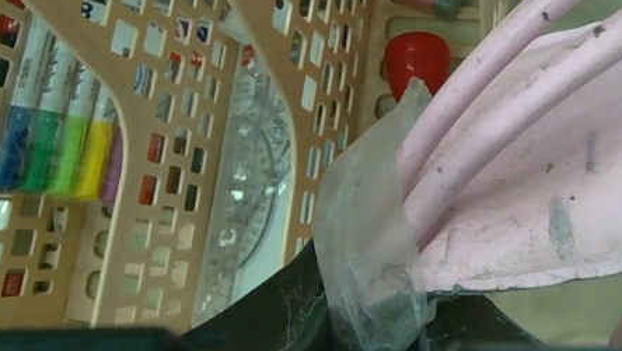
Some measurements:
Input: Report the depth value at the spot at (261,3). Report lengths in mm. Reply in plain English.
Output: The spot at (261,3) sits about 211 millimetres away.
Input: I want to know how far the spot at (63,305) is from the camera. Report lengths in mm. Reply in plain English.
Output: It's about 381 millimetres away.
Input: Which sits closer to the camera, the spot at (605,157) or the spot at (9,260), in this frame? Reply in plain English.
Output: Pretty sure it's the spot at (605,157).
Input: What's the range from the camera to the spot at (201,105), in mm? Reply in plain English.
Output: Around 338 millimetres.
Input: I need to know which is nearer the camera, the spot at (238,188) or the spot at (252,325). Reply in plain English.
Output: The spot at (252,325) is closer.
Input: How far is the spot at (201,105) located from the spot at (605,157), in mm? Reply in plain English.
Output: ~280 millimetres
